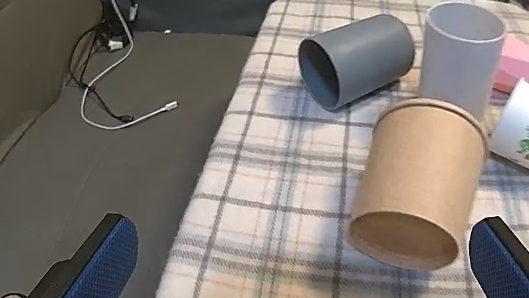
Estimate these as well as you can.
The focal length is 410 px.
Q1. To slide the light grey cup seen at [460, 57] toward the centre of the photo, which side of it should I push, left or right?
A1. Right

Q2. Suppose the pink cup seen at [516, 64] and the brown paper cup seen at [416, 179] were aligned directly in front of the lens, one behind the other. Which would hide the other, the pink cup seen at [516, 64] or the brown paper cup seen at [416, 179]?
A2. The brown paper cup

Q3. An arrow in the image starts at the pink cup seen at [516, 64] and ends at the dark grey cup seen at [354, 60]. Ignoring vertical movement, which way does it point, right or left?
A3. Left

Q4. Does moving the dark grey cup seen at [354, 60] to the image centre require decreasing its x-coordinate?
A4. Yes

Q5. After a left-right flip of the image, is the brown paper cup seen at [416, 179] to the right or left of the pink cup seen at [516, 64]?
A5. Right

Q6. If the photo were read like a map with north at the top, which of the dark grey cup seen at [354, 60] or the brown paper cup seen at [416, 179] would be further north?
A6. The dark grey cup

